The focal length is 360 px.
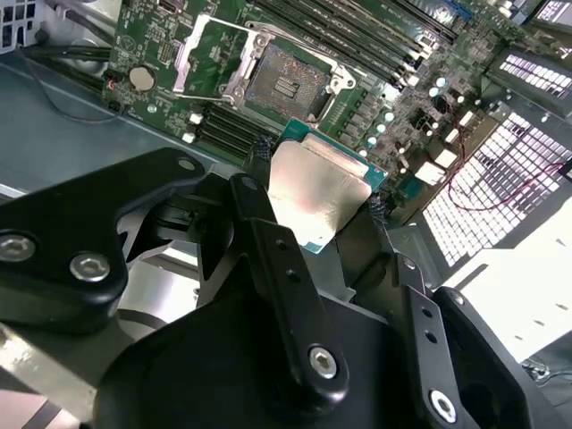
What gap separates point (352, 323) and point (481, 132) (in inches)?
11.00

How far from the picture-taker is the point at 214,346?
0.064 metres

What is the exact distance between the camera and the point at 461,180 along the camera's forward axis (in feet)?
0.988

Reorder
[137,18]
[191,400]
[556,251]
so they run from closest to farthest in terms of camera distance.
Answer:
[191,400] < [137,18] < [556,251]

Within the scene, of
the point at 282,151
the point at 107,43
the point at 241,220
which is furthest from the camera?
the point at 107,43

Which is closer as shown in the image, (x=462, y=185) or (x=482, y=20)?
(x=482, y=20)

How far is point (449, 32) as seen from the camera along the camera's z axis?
0.903ft

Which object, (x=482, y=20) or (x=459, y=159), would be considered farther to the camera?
(x=459, y=159)

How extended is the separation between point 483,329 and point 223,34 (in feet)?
0.905

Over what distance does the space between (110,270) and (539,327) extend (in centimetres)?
60.2

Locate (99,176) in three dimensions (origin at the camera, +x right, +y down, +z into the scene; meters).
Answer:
(-0.044, -0.009, 0.085)

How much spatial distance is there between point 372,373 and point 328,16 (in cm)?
27.1

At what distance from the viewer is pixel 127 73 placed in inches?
11.92

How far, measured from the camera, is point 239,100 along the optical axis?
0.310m

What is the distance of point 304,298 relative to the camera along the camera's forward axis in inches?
2.91

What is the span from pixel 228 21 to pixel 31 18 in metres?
0.158

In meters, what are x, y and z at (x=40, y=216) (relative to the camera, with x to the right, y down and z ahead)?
(-0.047, 0.001, 0.068)

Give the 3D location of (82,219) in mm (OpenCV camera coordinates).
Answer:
(-41, 1, 71)

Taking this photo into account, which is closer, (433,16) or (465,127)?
(433,16)

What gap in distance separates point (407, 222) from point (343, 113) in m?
0.122

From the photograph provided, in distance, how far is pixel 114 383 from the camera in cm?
5.4

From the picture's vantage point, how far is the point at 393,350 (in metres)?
0.083

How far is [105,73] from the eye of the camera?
0.293m
